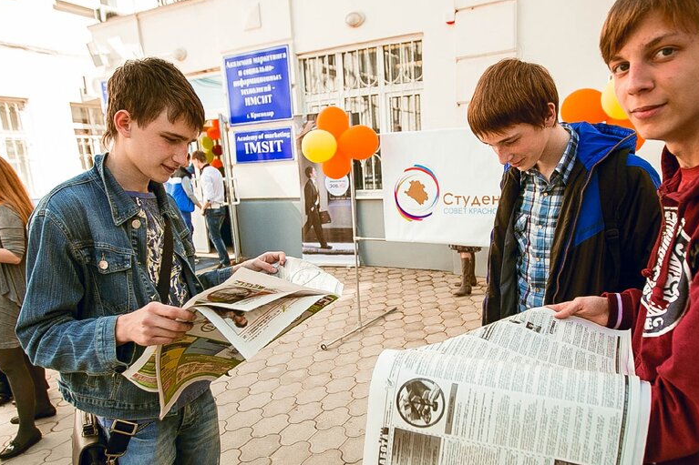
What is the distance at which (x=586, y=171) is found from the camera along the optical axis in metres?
1.34

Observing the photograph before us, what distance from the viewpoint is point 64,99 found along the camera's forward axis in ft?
35.9

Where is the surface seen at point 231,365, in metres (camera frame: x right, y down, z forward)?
(-0.32, 0.37, 1.28)

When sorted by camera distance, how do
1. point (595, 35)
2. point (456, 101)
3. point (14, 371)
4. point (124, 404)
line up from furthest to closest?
point (456, 101), point (595, 35), point (14, 371), point (124, 404)

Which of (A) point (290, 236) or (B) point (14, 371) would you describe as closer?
(B) point (14, 371)

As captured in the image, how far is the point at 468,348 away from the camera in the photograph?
88cm

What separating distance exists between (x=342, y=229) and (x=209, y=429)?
5508mm

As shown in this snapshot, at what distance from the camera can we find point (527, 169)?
149 centimetres

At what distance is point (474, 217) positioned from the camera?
4.12 metres

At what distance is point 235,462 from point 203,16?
7.42m

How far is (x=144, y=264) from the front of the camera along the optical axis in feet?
4.30

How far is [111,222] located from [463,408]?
3.28ft

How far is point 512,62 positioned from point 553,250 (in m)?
0.59

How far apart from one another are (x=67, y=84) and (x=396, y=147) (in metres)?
9.47

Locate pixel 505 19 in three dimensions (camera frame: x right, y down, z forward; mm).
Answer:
(1821, -2420, 5478)

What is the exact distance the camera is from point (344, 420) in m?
2.85

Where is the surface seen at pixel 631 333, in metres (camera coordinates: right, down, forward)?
(0.64, 0.23, 0.98)

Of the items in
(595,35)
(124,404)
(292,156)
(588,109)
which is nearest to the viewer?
(124,404)

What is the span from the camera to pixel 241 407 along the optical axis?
323 cm

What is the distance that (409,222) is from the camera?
449 cm

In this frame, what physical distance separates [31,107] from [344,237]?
7.68 meters

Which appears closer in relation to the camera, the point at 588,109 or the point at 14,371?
the point at 14,371

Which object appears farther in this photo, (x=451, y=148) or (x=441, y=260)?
(x=441, y=260)
